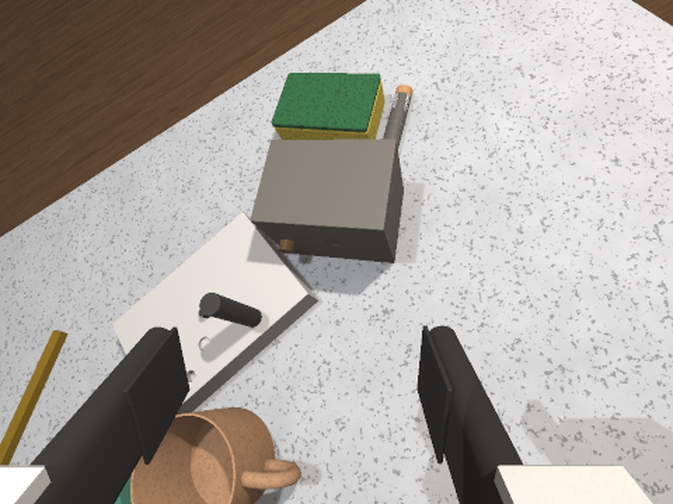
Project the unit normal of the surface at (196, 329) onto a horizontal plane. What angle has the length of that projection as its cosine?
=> 89°
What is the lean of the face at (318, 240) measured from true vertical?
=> 0°
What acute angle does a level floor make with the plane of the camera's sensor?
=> 24°
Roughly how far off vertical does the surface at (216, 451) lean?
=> 90°
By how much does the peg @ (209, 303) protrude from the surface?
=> 6.6 cm
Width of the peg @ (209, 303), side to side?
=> 1.7 cm
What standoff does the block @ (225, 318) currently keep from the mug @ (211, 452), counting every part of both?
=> 1.5 cm
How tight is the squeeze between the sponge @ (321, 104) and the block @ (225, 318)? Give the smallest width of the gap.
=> 9.7 cm
